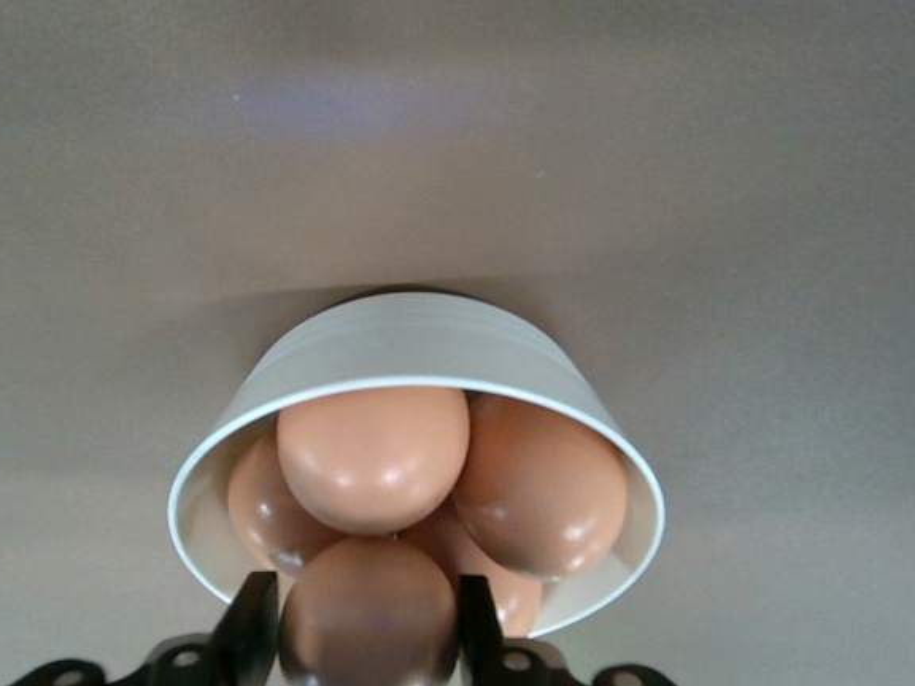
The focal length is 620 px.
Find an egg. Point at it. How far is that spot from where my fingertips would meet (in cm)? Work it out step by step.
Where the fingertips would meet: at (370, 607), depth ≈ 16.4 cm
Egg: at (367, 637), depth ≈ 12.3 cm
Forward = object depth - fingertip depth = 12.3 - 16.4 = -4.1 cm
Right of the fingertips ≈ 0.2 cm
Down from the fingertips ≈ -0.9 cm
Total distance = sqrt(forward^2 + right^2 + down^2) = sqrt((-4.1)^2 + 0.2^2 + (-0.9)^2) = 4.2 cm
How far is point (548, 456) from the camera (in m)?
0.133
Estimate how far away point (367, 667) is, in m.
0.122
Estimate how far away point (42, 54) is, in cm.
11.5
